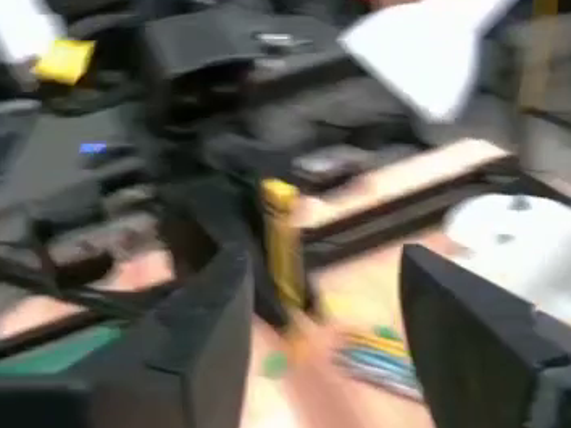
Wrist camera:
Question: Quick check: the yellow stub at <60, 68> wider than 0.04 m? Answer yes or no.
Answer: no

